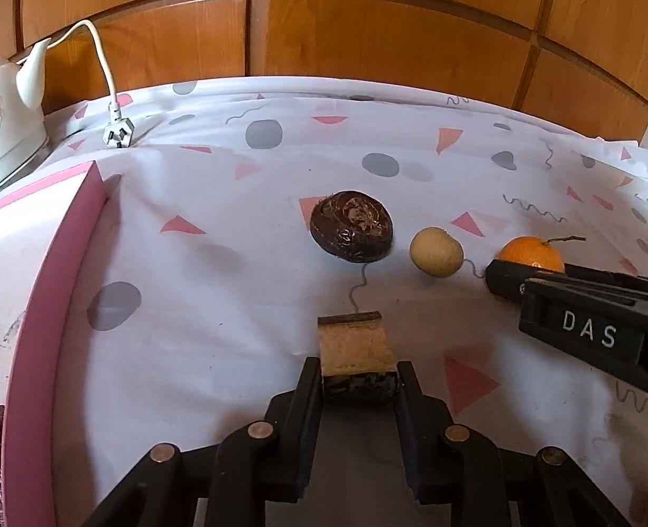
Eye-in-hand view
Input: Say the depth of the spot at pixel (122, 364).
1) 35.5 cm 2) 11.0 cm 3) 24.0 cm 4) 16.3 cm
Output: 2
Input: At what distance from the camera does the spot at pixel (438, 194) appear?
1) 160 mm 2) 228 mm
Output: 2
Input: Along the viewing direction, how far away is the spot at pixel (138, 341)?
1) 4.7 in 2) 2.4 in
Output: 1
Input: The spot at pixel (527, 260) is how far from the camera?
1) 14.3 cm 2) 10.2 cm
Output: 1
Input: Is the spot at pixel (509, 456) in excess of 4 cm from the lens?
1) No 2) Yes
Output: 2
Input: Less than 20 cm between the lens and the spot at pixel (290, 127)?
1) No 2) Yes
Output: 1
